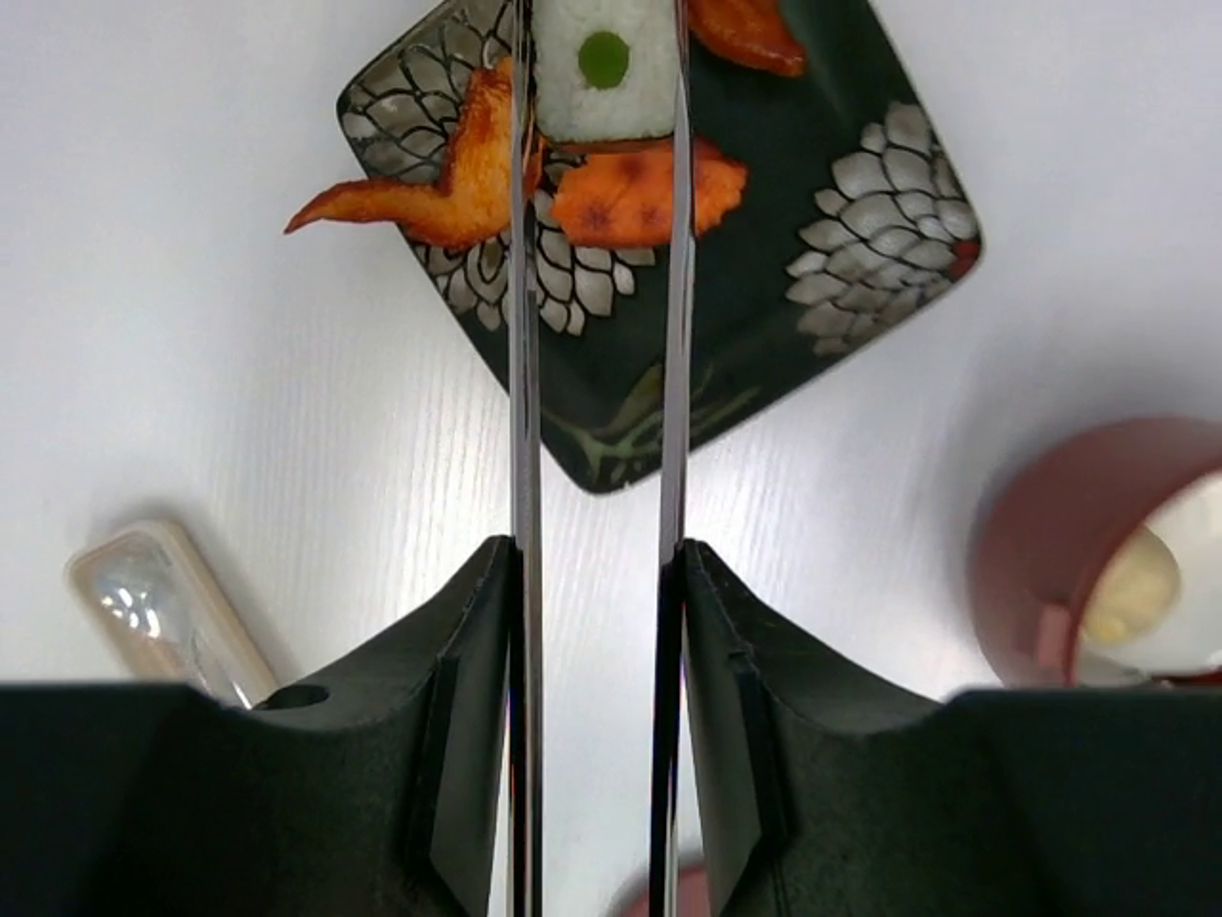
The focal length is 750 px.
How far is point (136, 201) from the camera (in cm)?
31.0
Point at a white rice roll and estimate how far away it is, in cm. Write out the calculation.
Location: (604, 52)
Opposite edges: (535, 72), (676, 72)
Span in pixels = 676 - 535 = 141 px
True span ~ 5.2 cm
Distance from the camera = focal length * true span / span in pixels = 750 * 5.2 / 141 = 27.7 cm
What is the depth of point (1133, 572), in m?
0.28
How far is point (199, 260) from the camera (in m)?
0.31
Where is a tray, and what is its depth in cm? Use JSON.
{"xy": [854, 228], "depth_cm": 29.9}
